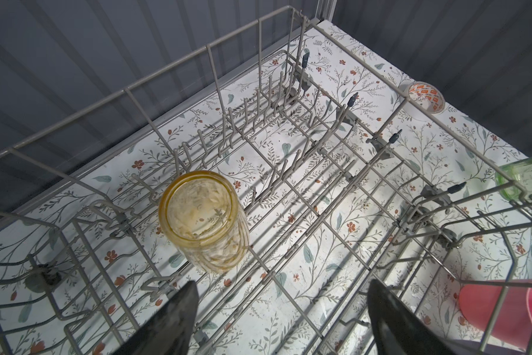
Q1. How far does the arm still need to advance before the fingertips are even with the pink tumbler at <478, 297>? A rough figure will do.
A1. The along-axis distance from the fingertips to the pink tumbler at <478, 297> works out to 12 centimetres.

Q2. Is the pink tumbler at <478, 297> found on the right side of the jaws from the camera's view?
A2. yes

